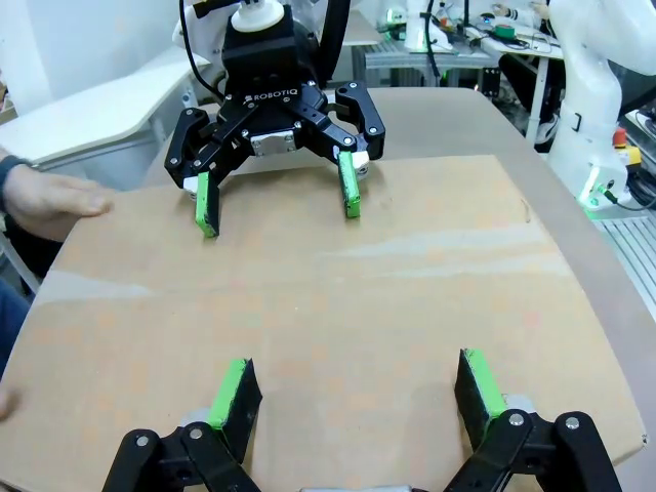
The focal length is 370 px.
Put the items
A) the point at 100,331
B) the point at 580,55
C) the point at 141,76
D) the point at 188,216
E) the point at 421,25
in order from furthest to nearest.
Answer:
1. the point at 421,25
2. the point at 141,76
3. the point at 580,55
4. the point at 188,216
5. the point at 100,331

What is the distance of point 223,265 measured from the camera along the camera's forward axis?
199 millimetres

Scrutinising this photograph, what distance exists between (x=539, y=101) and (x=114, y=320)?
201.2 centimetres

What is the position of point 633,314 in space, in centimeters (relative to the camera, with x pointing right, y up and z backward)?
(29.2, -4.9, -27.8)

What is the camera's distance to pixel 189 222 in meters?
0.23

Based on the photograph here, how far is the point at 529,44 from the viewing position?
1.41 m

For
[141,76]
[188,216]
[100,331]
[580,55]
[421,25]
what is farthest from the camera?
[421,25]

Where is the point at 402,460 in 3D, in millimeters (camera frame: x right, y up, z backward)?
(24, -72, -121)

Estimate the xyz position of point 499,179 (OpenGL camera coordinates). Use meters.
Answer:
(0.115, 0.059, -0.238)

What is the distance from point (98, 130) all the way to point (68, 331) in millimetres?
750

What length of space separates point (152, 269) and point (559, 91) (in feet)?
6.89

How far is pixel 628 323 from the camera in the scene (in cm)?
27.2

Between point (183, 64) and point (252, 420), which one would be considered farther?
point (183, 64)

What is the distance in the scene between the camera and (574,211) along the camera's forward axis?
391 millimetres

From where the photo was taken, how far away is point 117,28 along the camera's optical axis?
5.244 ft

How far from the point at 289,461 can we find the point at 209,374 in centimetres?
5.4

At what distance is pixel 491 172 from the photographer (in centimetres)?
24.4

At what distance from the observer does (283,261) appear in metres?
0.20

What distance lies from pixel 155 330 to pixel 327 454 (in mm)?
105

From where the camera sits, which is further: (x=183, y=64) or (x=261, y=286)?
(x=183, y=64)

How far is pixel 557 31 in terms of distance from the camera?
0.50m

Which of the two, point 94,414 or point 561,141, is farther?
point 561,141

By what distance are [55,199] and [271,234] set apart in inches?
7.92
